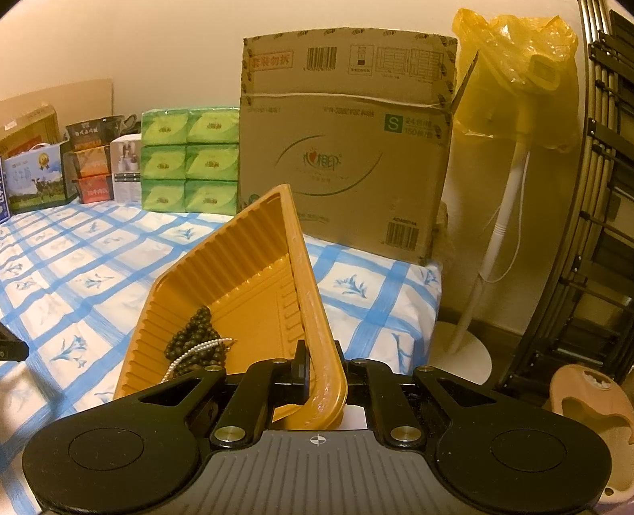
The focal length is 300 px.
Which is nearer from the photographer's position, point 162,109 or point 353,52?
point 353,52

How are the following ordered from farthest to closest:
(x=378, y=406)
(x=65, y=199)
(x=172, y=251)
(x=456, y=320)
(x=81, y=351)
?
(x=456, y=320) → (x=65, y=199) → (x=172, y=251) → (x=81, y=351) → (x=378, y=406)

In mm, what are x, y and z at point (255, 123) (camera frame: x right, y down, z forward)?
(-119, -262, 535)

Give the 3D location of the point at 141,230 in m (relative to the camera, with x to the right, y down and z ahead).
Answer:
(-0.368, -0.062, 0.553)

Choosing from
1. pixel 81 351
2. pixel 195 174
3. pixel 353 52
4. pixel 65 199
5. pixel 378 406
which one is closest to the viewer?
pixel 378 406

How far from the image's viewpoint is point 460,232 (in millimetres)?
937

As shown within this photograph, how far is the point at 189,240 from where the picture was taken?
0.530 meters

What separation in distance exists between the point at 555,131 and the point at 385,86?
0.496 m

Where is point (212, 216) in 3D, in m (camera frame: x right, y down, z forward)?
(-0.230, -0.093, 0.634)

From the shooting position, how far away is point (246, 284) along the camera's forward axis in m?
0.312

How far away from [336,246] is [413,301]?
0.584 ft

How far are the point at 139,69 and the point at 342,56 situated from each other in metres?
1.542

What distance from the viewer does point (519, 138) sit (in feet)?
1.918

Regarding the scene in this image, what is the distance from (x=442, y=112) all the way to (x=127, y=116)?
1796 millimetres

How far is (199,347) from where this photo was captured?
23.1 cm

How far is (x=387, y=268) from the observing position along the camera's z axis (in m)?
0.478

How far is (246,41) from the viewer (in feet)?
1.525

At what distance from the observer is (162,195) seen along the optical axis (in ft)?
2.088

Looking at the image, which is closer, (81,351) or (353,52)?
(81,351)

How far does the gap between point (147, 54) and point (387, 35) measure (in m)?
1.551

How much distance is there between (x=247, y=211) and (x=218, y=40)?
122.7 centimetres

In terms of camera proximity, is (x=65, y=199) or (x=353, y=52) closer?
(x=353, y=52)

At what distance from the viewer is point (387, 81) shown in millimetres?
397
